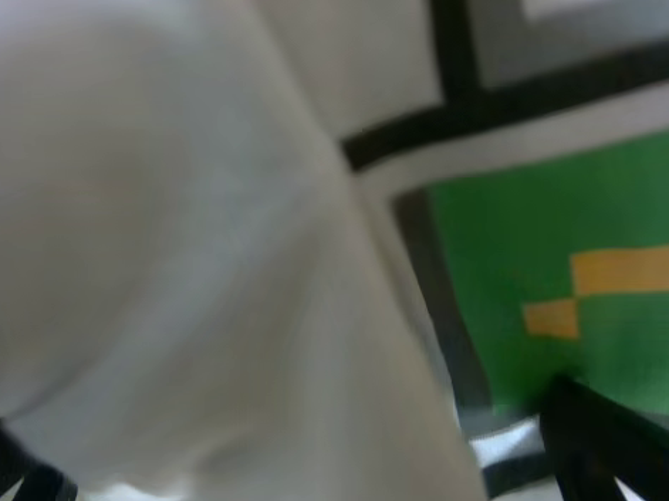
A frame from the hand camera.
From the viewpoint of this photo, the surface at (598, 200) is 0.079 m away.
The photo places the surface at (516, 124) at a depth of 0.075 m.
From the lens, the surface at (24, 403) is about 0.088 m away.
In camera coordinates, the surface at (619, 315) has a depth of 0.086 m.
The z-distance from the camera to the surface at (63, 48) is 0.074 m.
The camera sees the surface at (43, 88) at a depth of 0.075 m.
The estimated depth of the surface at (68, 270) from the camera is 0.082 m.
